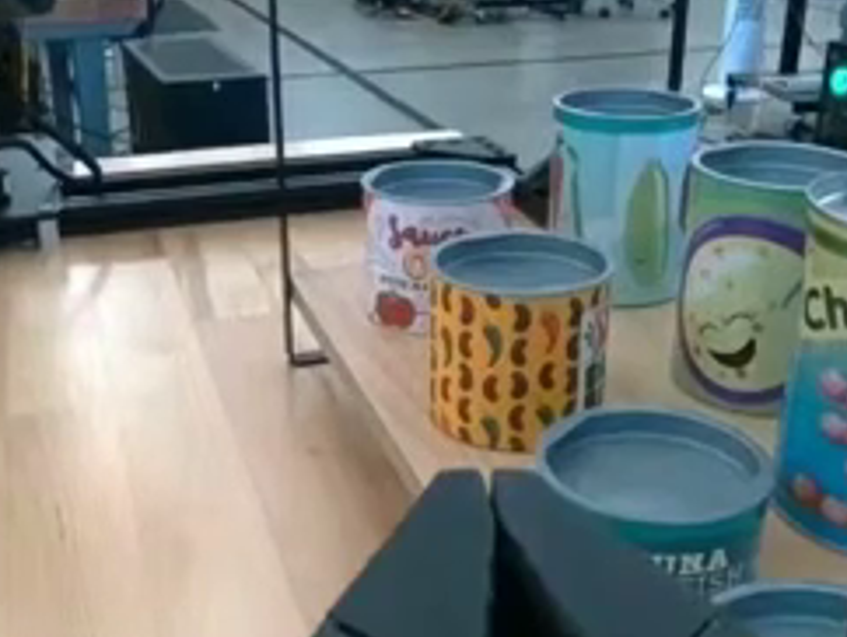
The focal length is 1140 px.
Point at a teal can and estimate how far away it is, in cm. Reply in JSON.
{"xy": [624, 127], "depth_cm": 47.3}
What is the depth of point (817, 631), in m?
0.246
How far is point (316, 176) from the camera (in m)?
0.799
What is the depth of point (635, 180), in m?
0.481
